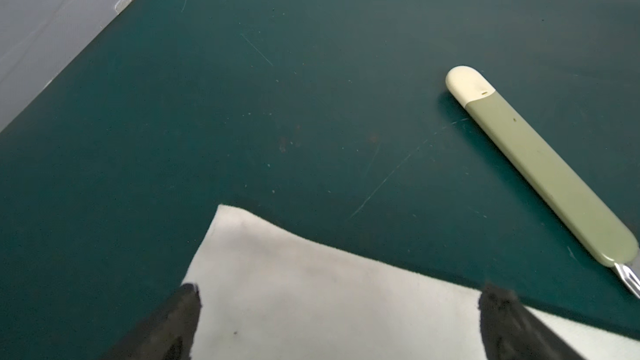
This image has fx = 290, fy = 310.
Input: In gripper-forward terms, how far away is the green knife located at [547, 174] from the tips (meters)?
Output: about 0.088 m
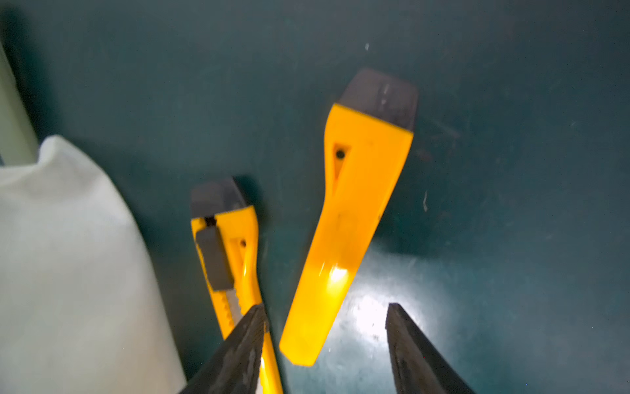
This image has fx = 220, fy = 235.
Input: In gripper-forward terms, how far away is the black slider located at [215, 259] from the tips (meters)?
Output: about 0.032 m
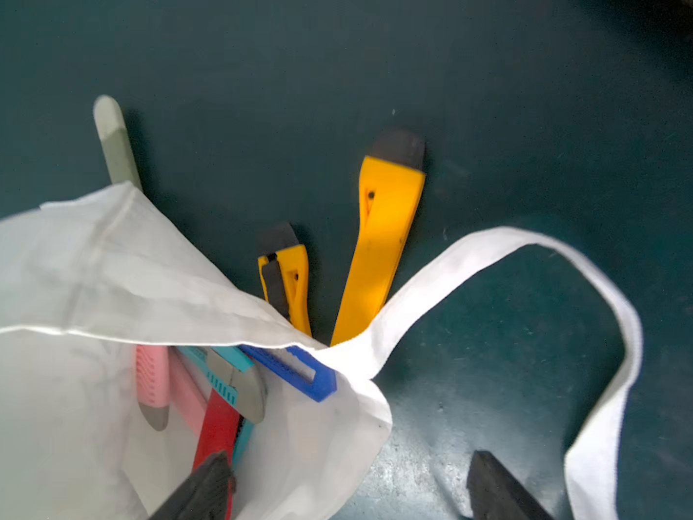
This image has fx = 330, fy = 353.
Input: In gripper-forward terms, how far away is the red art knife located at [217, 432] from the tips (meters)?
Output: about 0.107 m
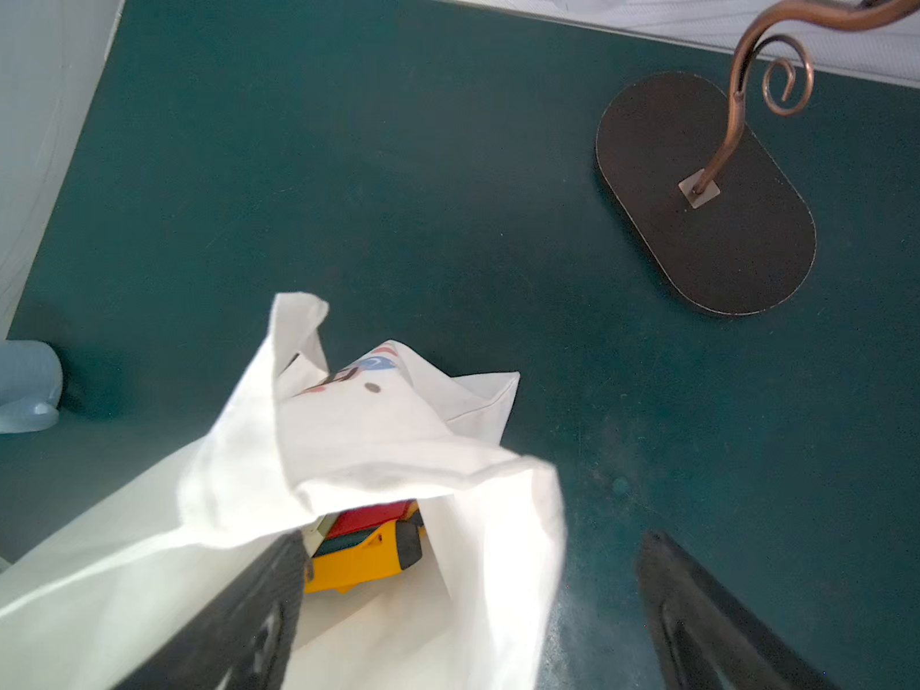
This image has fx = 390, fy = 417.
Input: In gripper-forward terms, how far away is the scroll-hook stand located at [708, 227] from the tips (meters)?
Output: about 0.277 m
